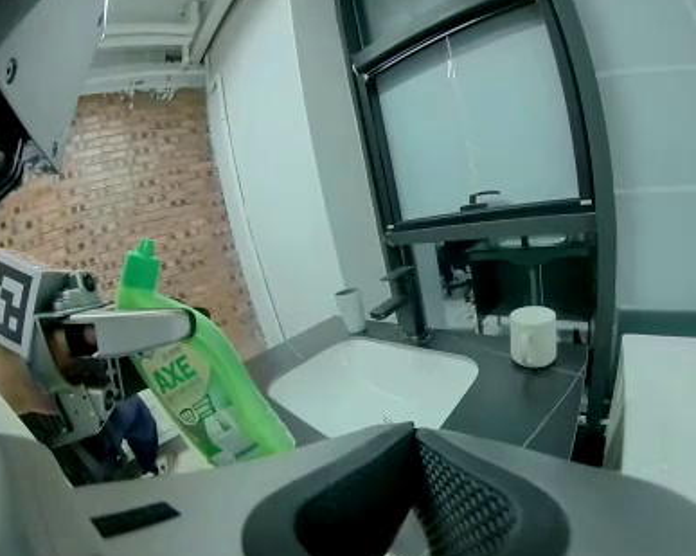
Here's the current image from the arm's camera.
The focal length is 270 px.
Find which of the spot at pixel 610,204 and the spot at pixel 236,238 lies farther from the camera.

spot at pixel 236,238

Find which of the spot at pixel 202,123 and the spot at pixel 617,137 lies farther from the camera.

spot at pixel 202,123

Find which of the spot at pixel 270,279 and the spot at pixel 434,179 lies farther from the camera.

spot at pixel 270,279

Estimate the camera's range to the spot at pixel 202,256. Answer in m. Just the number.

2.00

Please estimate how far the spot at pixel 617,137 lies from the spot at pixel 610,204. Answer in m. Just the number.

0.23

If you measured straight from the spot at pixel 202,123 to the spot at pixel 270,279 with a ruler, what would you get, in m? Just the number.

1.38

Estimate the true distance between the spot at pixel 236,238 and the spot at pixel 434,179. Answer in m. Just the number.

1.58

